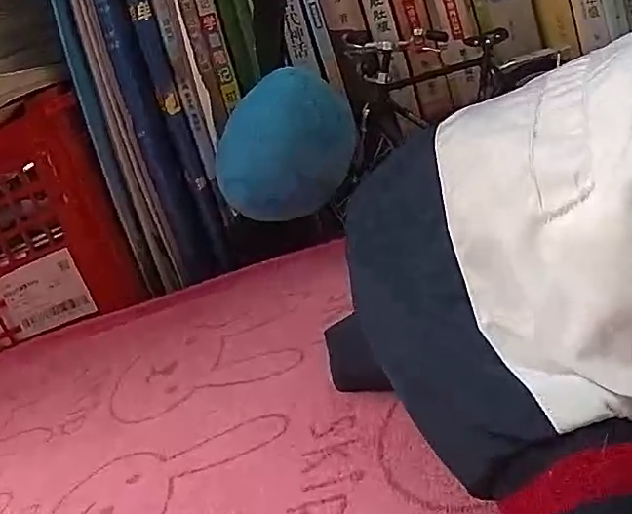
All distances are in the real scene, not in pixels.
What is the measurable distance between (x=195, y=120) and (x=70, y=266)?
4.32 inches

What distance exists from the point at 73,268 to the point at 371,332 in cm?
25.4

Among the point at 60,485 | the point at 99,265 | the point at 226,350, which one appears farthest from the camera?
the point at 99,265

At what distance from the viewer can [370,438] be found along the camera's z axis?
22.9 cm

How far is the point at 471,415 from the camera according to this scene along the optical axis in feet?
0.559

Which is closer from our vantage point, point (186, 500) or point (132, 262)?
point (186, 500)

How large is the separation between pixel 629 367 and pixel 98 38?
1.069 ft

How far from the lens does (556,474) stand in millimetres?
150

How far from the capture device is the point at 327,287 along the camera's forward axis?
1.148 ft

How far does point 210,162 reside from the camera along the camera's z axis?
399 mm

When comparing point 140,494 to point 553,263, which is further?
point 140,494

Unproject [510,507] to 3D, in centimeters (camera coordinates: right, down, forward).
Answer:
(4.3, 5.7, 15.5)

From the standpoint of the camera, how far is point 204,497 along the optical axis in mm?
232

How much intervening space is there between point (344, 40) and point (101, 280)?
18.9cm

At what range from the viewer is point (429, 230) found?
0.225m

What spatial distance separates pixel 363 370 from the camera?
9.87 inches

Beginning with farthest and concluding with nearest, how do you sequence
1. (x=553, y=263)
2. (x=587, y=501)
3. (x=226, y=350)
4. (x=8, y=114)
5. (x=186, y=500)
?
1. (x=8, y=114)
2. (x=226, y=350)
3. (x=186, y=500)
4. (x=553, y=263)
5. (x=587, y=501)

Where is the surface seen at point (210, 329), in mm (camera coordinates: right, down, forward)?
(-52, 34, 353)

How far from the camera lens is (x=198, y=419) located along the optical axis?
0.280m

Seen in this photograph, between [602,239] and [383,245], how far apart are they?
86mm

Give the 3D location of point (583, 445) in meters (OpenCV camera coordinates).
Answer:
(0.059, 0.041, 0.150)

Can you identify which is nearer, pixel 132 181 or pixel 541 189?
pixel 541 189

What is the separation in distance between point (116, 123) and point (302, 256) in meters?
0.127
